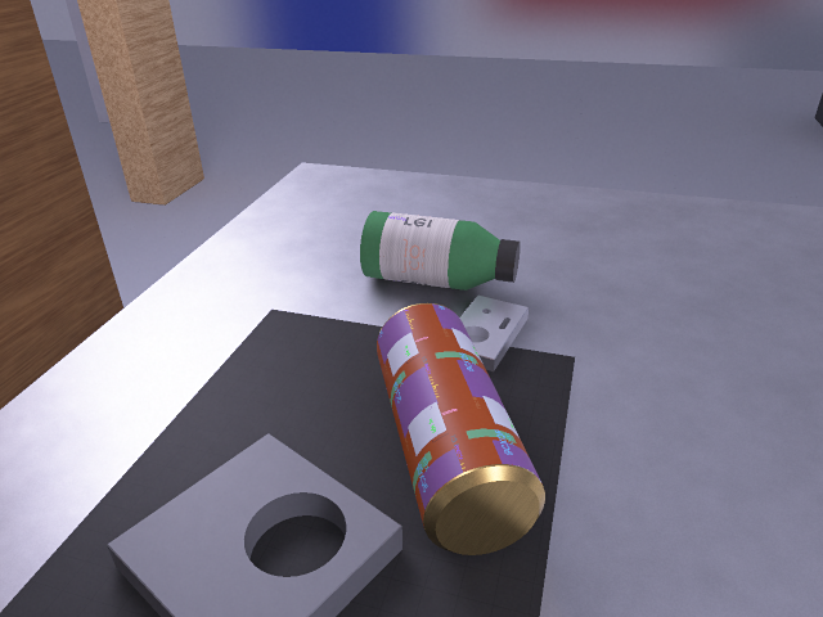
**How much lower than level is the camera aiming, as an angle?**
32 degrees.

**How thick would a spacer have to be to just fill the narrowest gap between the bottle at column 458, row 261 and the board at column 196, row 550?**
17.4 cm.

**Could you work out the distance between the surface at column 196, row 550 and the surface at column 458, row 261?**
25.4 cm.

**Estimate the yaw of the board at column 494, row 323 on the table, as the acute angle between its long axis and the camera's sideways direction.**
63 degrees.

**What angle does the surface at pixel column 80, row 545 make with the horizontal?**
0 degrees.

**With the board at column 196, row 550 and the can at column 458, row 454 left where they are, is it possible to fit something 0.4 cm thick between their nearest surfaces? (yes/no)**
Yes.

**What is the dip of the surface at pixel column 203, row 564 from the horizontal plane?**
0 degrees.

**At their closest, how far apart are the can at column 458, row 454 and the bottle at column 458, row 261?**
7.8 cm.

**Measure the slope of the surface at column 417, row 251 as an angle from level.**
64 degrees.

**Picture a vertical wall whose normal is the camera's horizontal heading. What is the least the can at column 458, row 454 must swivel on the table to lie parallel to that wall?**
78 degrees.

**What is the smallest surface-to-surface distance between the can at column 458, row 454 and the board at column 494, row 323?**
1.1 cm.

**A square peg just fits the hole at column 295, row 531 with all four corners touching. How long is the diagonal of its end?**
4.3 cm.

